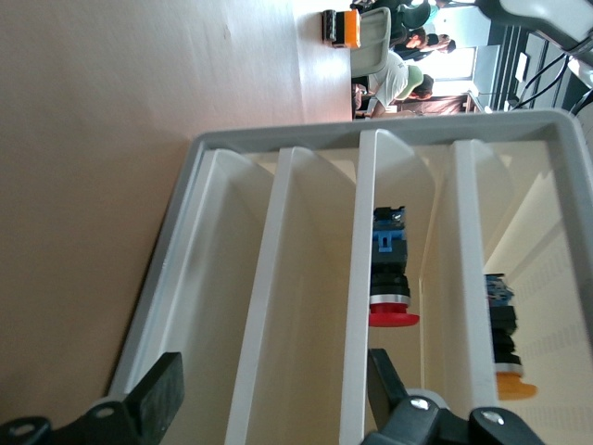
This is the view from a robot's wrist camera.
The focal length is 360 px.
Input: How far into the scene is pixel (474,289), counting from the camera?
Output: 0.209 meters.
Input: How far off is pixel (383,170) from whoever took this picture?
Output: 0.284 meters.
Input: From this vantage point, how far off is pixel (457,352)?
Output: 0.220 meters.
Input: Camera-to-pixel (254,209) range?
Output: 0.355 meters.
Input: Between pixel (533,211) and pixel (31,168), what's closest to the camera?
Output: Pixel (31,168).
Input: i need the depth for pixel (532,250)
Output: 0.281 meters.
Input: How far does pixel (474,289) sit from pixel (31,168)?
Output: 0.245 meters.
